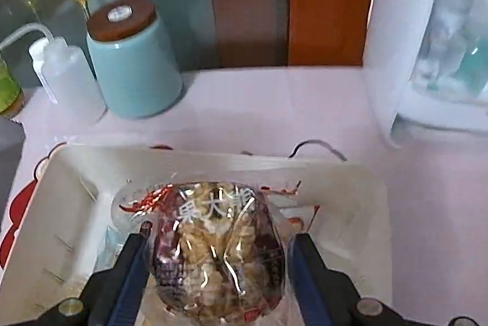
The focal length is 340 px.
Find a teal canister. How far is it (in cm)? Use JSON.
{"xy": [129, 46], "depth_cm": 36.5}
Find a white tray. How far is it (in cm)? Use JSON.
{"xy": [79, 182], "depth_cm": 35.3}
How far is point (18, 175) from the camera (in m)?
0.419
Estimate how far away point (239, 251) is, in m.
0.103
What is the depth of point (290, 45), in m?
0.491
